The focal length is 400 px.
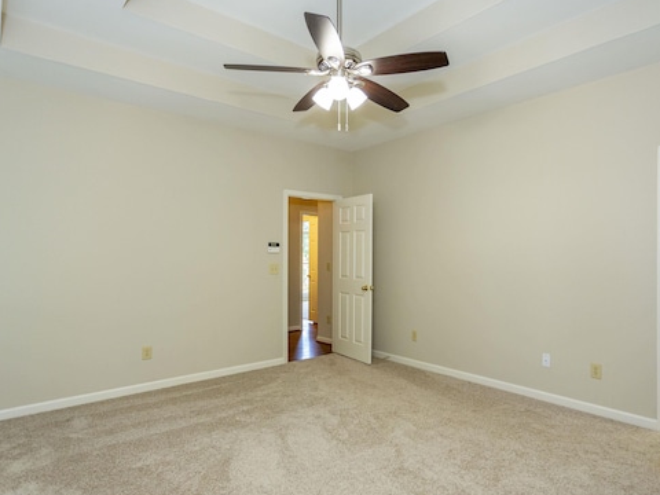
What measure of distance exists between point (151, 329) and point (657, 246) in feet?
14.4

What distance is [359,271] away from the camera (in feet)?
16.4

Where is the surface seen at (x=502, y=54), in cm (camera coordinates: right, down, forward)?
(137, -152, 309)

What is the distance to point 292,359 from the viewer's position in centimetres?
510

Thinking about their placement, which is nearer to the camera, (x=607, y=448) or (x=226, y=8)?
(x=607, y=448)

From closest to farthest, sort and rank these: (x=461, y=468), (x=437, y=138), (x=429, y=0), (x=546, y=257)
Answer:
(x=461, y=468) → (x=429, y=0) → (x=546, y=257) → (x=437, y=138)

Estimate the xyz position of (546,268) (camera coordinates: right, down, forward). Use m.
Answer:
(1.92, 0.19, 3.36)

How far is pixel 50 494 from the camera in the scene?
230 cm

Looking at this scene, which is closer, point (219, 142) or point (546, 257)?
point (546, 257)

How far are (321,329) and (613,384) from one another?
432 cm

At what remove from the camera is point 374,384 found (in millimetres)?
3988

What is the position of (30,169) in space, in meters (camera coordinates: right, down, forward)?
(-2.40, -0.62, 3.58)

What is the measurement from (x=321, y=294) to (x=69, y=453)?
4303 mm

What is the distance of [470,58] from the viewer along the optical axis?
3247 millimetres

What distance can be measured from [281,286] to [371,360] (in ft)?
4.67

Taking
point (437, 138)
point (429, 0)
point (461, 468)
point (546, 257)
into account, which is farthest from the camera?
point (437, 138)

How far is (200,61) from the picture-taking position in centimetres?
348

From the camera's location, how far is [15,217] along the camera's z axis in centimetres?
351

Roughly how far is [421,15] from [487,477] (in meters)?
3.11

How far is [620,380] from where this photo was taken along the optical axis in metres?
2.89

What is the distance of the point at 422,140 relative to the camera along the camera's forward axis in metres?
4.55

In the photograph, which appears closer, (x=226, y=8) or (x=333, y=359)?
(x=226, y=8)

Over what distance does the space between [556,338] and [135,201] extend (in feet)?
13.2
